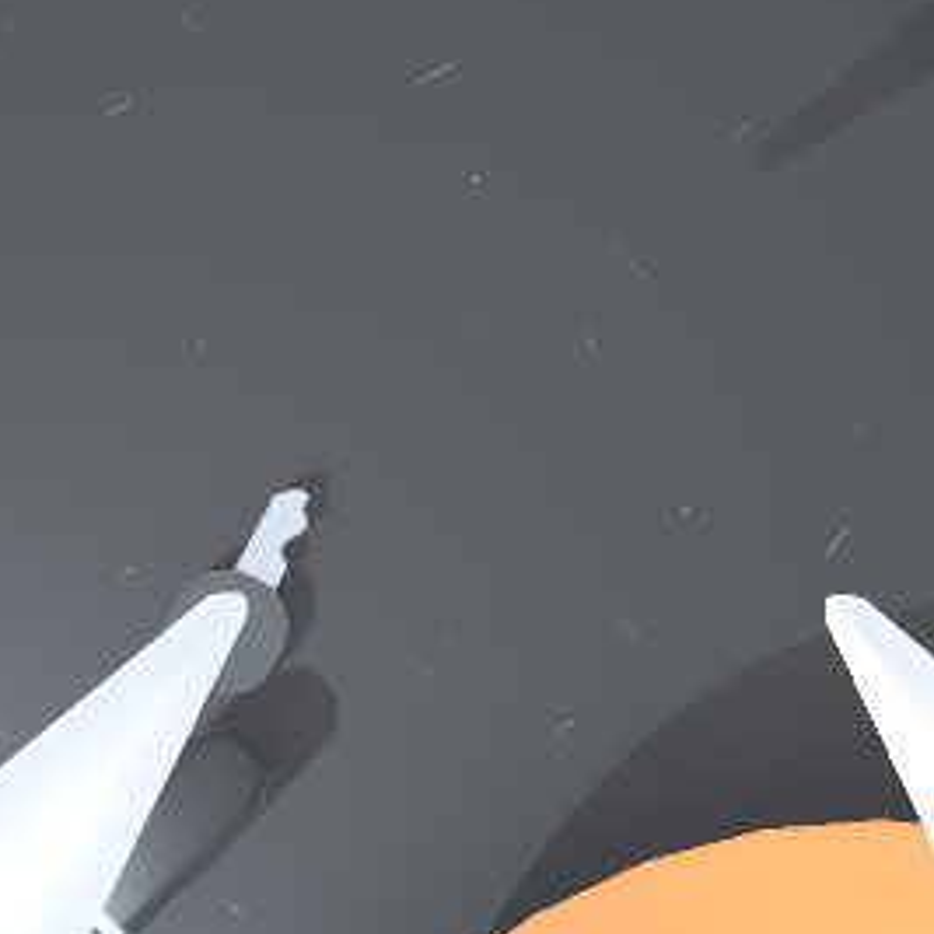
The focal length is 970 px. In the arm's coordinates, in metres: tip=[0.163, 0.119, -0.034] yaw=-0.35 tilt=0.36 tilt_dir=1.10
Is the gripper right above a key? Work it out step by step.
Key: pixel (264, 596)
Going straight down, the gripper lands at: (523, 556)
Gap right in the picture ≈ -0.050 m
Gap up in the picture ≈ -0.008 m
Picture right, in the arm's axes = (cos(yaw), sin(yaw)) = (cos(-0.35), sin(-0.35)) = (0.939, -0.343)
Picture up, in the arm's axes = (-sin(yaw), cos(yaw)) = (0.343, 0.939)
Move = gap right × picture right + gap up × picture up = -0.050 × (0.939, -0.343) + (-0.008) × (0.343, 0.939) = (-0.050, 0.010) m
Goal = tip + move = (0.163, 0.119) + (-0.050, 0.010) = (0.113, 0.129) m
Distance to move = √((-0.050)² + 0.010²) = 0.051 m
Lined up (within 0.02 m)? 0.051 ≥ 0.02, so no
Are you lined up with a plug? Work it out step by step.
Plug: pixel (183, 830)
Going straight down, the gripper lands at: (523, 556)
Gap right in the picture ≈ -0.062 m
Gap up in the picture ≈ -0.048 m
Picture right, in the arm's axes = (cos(yaw), sin(yaw)) = (cos(-0.35), sin(-0.35)) = (0.939, -0.343)
Picture up, in the arm's axes = (-sin(yaw), cos(yaw)) = (0.343, 0.939)
Move = gap right × picture right + gap up × picture up = -0.062 × (0.939, -0.343) + (-0.048) × (0.343, 0.939) = (-0.075, -0.024) m
Goal = tip + move = (0.163, 0.119) + (-0.075, -0.024) = (0.088, 0.095) m
Distance to move = √((-0.075)² + (-0.024)²) = 0.079 m
Lined up (within 0.02 m)? 0.079 ≥ 0.02, so no
